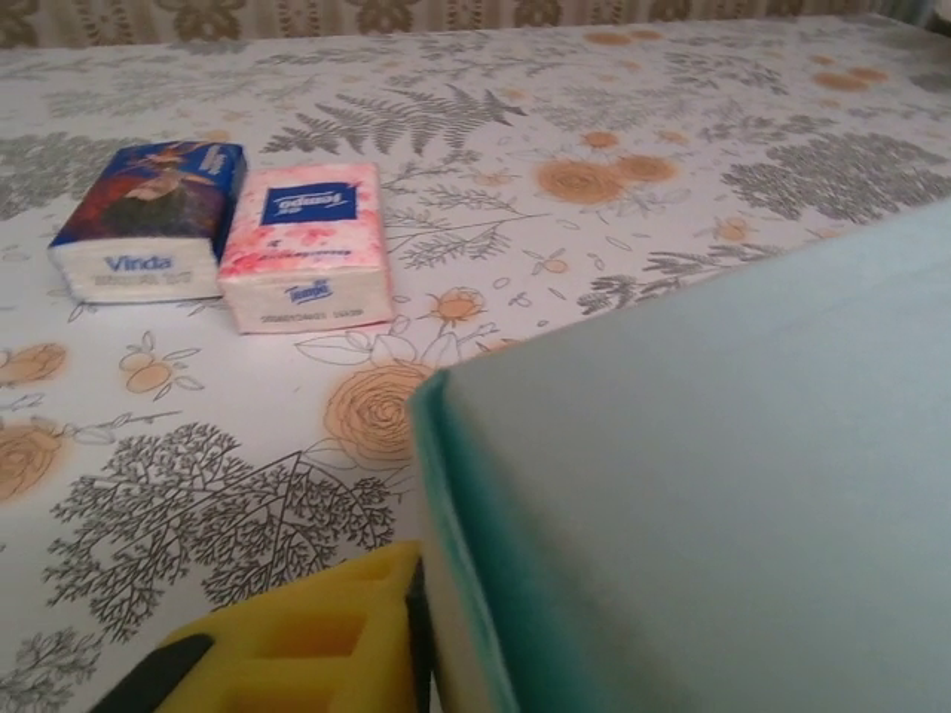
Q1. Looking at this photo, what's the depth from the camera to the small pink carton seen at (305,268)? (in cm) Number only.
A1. 18.1

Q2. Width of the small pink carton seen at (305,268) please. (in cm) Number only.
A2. 5.0

